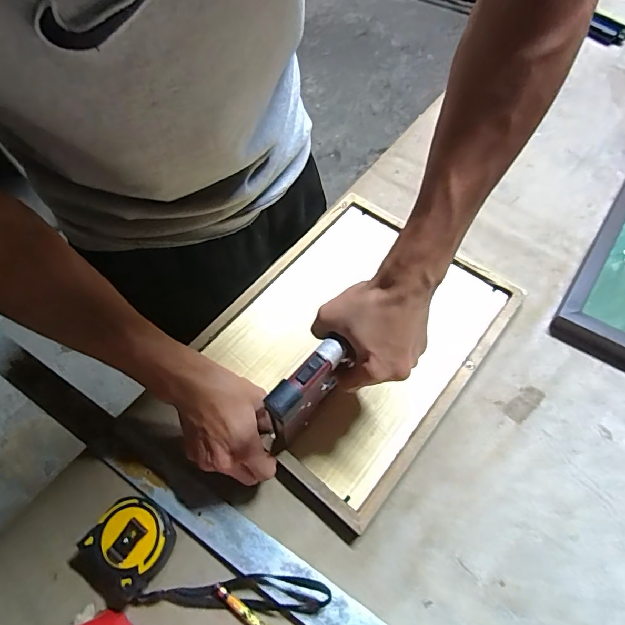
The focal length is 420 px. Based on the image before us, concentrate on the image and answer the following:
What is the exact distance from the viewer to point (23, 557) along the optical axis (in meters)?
0.361

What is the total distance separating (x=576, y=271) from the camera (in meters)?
0.548

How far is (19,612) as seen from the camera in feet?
1.120

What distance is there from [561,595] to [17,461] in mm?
1263

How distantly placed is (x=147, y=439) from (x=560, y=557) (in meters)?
0.405

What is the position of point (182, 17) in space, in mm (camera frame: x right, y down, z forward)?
(-65, -146, 205)

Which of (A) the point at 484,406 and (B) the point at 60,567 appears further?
(A) the point at 484,406

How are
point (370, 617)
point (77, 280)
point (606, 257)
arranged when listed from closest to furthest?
1. point (77, 280)
2. point (370, 617)
3. point (606, 257)

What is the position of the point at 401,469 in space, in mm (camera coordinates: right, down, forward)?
(84, 151, 412)

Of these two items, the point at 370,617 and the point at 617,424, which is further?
the point at 617,424

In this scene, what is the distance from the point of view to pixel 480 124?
289mm

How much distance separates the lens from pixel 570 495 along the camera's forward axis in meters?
0.421

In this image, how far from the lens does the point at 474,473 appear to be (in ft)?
1.402

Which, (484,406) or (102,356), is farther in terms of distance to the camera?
(484,406)

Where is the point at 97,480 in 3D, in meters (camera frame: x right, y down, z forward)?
(-0.220, 0.171, 0.409)

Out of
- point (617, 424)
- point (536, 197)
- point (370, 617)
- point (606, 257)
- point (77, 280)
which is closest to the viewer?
point (77, 280)

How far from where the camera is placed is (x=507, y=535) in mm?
402

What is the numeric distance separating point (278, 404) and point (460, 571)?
238 millimetres

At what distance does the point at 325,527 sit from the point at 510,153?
35.0cm

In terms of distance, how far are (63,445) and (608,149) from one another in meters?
1.343

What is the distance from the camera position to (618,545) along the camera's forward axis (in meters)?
0.399

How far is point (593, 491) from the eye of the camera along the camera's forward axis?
0.423 metres

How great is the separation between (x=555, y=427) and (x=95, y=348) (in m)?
0.453
